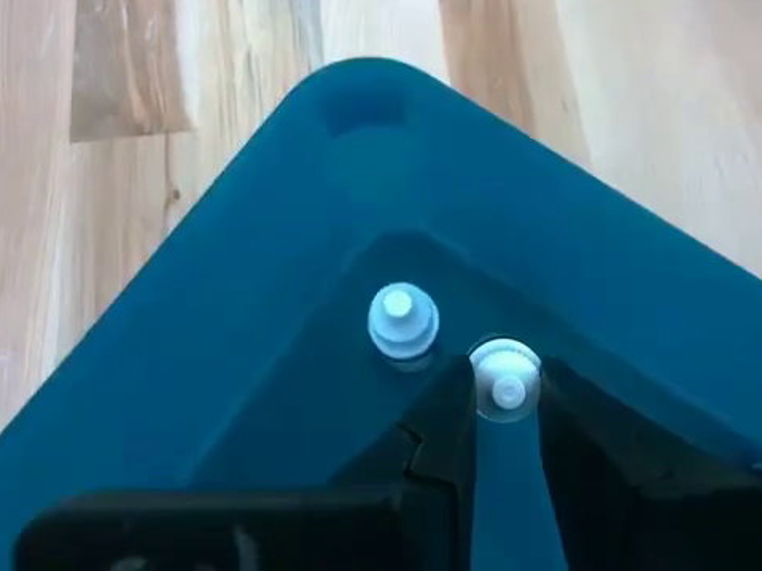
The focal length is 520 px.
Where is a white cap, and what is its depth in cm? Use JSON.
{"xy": [401, 309], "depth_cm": 11.3}
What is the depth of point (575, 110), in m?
0.18
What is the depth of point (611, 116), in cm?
18.3
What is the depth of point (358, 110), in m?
0.12
